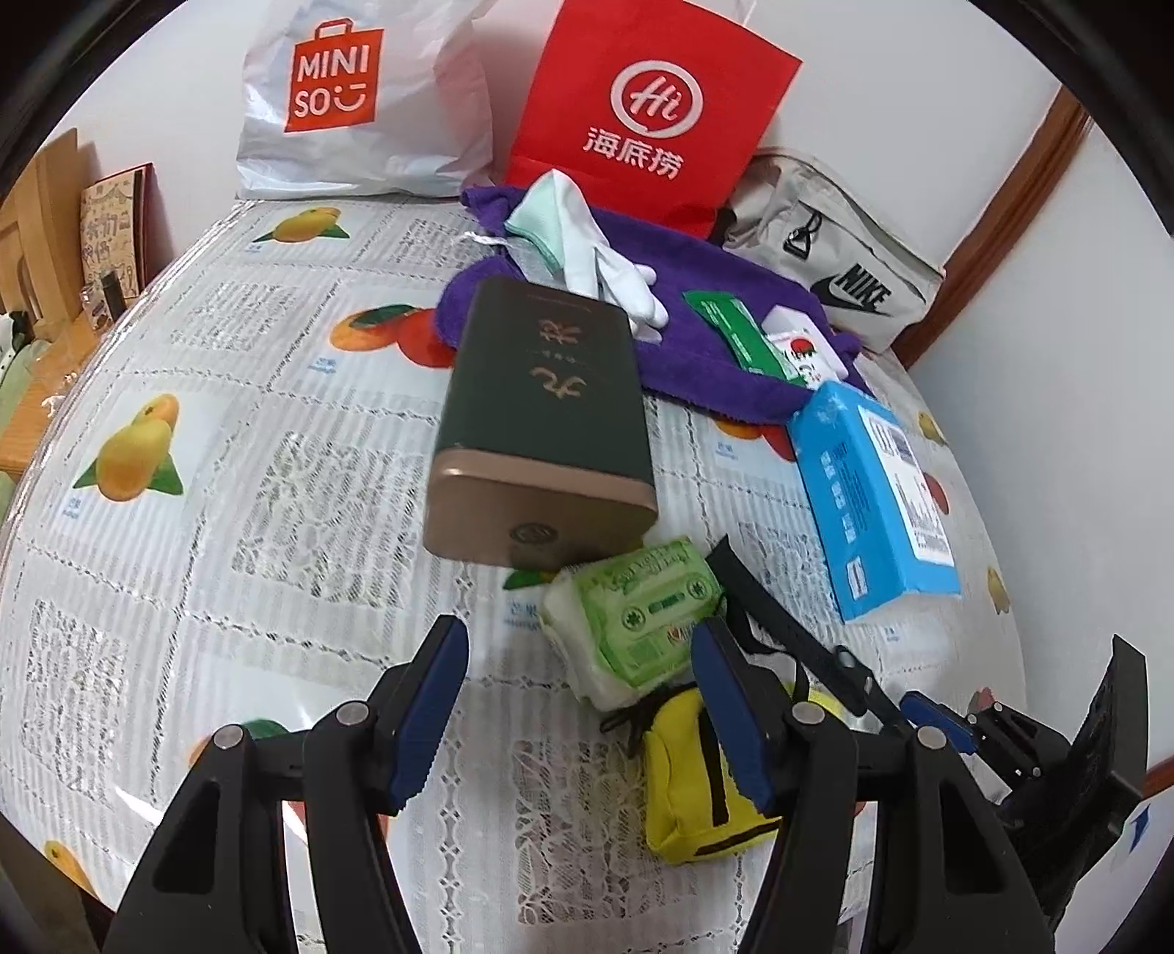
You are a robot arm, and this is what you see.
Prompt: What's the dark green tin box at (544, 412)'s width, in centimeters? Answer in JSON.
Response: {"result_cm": 7.5}

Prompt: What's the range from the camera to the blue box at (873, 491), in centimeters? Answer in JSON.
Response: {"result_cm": 22.2}

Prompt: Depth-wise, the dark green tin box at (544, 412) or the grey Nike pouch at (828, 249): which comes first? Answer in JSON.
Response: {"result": "dark green tin box"}

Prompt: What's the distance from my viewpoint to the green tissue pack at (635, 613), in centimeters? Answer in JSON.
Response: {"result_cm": 17.0}

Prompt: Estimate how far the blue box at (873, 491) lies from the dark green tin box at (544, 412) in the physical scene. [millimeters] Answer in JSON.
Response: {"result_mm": 196}

